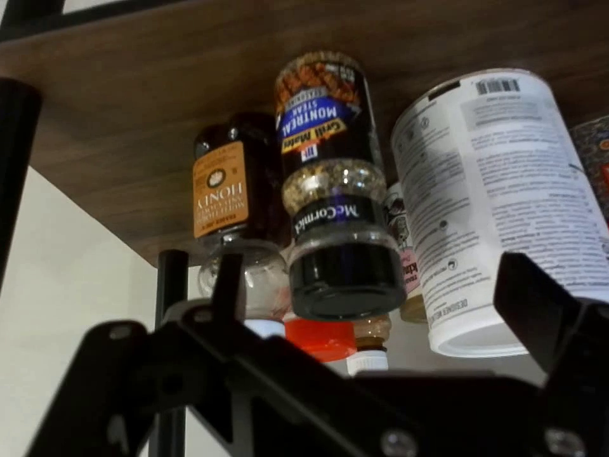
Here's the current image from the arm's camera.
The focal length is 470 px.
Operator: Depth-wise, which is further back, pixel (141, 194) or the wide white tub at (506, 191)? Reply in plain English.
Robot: Pixel (141, 194) is deeper.
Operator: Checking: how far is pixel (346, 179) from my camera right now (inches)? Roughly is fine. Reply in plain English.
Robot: 8 inches.
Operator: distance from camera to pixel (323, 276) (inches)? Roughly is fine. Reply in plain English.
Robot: About 8 inches from the camera.
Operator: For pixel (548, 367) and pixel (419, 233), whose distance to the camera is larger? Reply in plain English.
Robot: Pixel (419, 233) is farther.
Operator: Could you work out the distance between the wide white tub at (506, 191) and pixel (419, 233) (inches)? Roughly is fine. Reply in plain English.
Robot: Close to 2 inches.
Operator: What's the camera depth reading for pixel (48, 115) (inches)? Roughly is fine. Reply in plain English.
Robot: 11 inches.
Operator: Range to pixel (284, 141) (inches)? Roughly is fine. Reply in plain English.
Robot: Roughly 9 inches.
